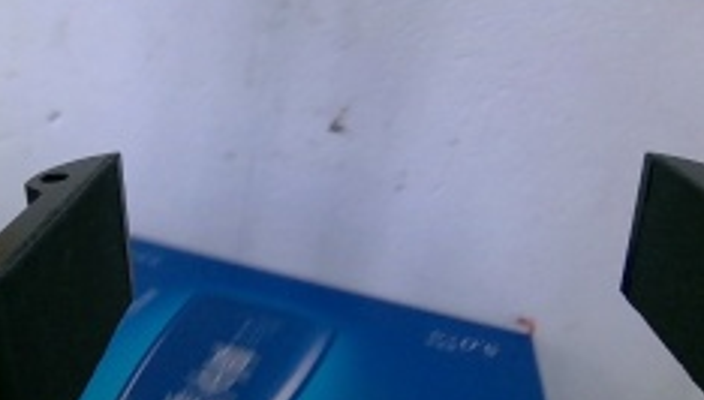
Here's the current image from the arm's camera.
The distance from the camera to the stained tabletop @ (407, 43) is 12 in.
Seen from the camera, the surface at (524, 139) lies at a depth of 12 in.
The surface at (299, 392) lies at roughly 10 in from the camera.
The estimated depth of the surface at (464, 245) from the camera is 13 in.
